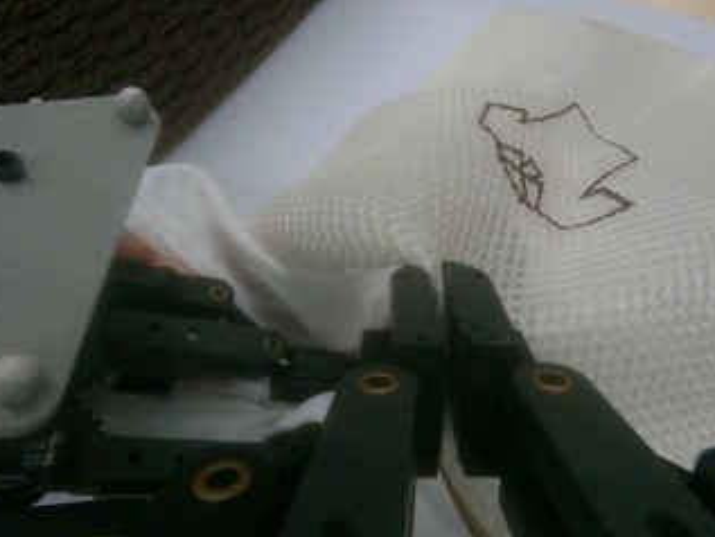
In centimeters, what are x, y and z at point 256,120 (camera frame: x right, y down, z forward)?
(-6.3, -9.3, 31.4)

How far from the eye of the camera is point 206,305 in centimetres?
14.5

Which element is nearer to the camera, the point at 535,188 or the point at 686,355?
the point at 686,355

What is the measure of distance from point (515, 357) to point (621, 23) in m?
0.330

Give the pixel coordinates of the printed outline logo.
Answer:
(555,168)

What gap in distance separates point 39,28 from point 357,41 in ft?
0.608

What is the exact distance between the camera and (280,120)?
31.1 centimetres

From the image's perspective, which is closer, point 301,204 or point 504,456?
point 504,456

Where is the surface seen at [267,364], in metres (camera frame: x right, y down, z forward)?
(-0.024, 0.026, 0.136)

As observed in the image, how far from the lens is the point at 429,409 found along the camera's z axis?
7.9 cm

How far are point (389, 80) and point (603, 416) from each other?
0.953 feet

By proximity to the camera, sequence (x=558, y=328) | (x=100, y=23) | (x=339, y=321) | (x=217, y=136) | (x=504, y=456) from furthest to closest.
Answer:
(x=217, y=136) → (x=100, y=23) → (x=339, y=321) → (x=558, y=328) → (x=504, y=456)

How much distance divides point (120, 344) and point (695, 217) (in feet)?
0.565

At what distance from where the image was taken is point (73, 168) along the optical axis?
0.288 ft

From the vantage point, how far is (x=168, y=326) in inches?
4.90

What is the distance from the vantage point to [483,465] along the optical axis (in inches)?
3.00

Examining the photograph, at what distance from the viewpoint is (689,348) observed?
12.6 cm

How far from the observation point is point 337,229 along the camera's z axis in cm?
14.0
